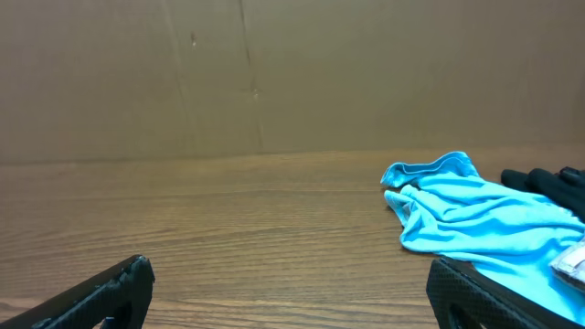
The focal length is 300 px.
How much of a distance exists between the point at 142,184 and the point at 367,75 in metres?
0.478

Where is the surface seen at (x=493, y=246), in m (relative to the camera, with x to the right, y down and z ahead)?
(0.220, 0.090, 0.318)

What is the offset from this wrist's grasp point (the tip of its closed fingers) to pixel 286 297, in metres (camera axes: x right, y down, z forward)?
(-0.003, 0.105, 0.213)

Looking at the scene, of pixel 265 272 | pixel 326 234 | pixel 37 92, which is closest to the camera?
pixel 265 272

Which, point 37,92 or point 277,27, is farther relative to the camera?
point 37,92

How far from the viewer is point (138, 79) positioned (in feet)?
1.948

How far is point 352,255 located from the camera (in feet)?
1.157

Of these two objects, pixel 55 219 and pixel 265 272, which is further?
pixel 55 219

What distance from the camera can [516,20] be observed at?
0.502 metres

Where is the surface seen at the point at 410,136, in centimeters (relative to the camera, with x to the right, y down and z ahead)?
(24.7, -5.4, 60.4)

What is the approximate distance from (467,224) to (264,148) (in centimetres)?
40.5

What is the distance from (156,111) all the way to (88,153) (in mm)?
212

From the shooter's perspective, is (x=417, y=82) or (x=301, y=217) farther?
(x=417, y=82)

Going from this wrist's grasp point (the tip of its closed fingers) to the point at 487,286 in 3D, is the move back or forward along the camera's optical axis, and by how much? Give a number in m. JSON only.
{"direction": "back", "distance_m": 0.025}

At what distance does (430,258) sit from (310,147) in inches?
13.69

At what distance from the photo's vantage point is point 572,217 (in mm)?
314

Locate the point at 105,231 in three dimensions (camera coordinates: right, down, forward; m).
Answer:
(-0.273, 0.101, 0.436)

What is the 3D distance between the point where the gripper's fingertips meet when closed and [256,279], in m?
0.259

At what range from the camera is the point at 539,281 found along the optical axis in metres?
0.291

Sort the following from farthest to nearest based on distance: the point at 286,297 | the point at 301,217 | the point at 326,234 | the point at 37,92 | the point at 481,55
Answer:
the point at 37,92 → the point at 481,55 → the point at 301,217 → the point at 326,234 → the point at 286,297

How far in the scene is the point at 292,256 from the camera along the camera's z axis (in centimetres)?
36.1

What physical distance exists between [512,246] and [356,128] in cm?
34.9

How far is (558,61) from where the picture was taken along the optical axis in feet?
1.720

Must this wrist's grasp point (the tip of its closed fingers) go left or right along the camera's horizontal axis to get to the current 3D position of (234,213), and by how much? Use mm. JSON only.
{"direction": "left", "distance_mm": 84}

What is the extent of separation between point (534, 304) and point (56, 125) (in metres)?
0.830

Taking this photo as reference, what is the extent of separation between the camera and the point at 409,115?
586 mm

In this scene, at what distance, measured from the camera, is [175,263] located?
1.195 ft
